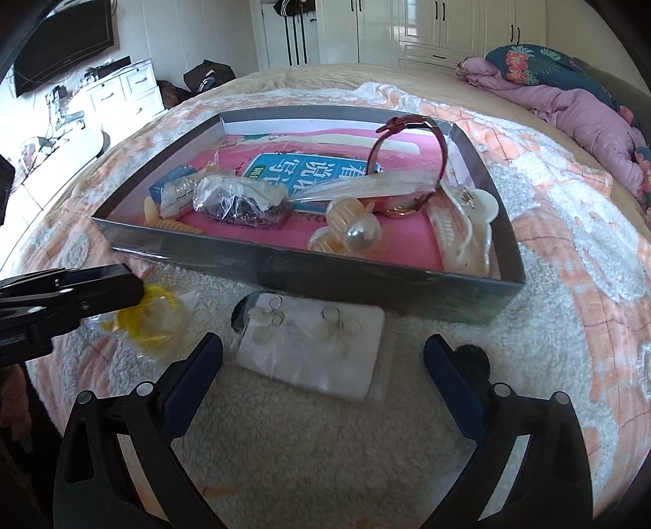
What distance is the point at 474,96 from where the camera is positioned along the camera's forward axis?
2.045 feet

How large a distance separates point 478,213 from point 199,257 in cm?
16.0

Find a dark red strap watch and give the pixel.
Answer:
(407, 163)

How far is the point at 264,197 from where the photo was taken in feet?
0.490

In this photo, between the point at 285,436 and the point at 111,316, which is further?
the point at 111,316

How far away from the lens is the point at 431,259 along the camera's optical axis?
5.60 inches

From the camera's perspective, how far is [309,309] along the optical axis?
0.113 meters

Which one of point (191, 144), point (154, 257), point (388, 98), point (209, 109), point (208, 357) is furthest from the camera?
point (209, 109)

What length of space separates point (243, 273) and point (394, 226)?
0.331 ft

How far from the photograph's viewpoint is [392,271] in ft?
0.321

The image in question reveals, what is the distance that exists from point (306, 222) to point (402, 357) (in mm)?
105

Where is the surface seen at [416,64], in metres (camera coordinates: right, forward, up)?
(0.900, 1.707, 1.980)

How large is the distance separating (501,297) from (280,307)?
105mm

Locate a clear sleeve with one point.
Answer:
(313, 346)

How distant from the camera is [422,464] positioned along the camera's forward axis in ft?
0.228

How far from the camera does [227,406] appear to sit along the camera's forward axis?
0.091 metres

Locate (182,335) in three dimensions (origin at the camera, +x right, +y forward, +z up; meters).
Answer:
(-0.076, 0.116, -0.037)

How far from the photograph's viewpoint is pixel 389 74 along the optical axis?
2.617ft

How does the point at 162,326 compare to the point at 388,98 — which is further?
the point at 388,98
